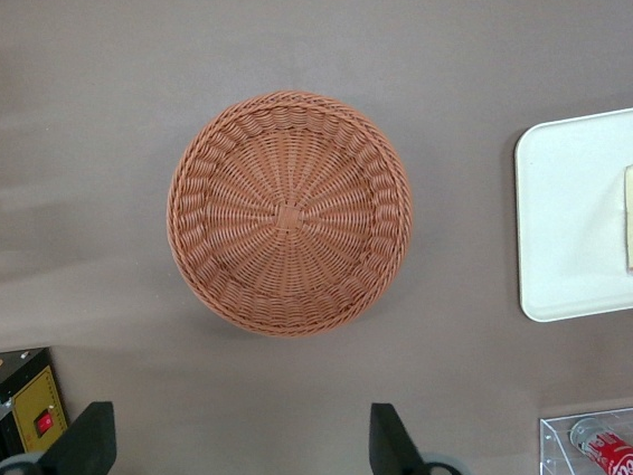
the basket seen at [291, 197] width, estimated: 28.7 centimeters
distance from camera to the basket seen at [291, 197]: 55.3 centimeters
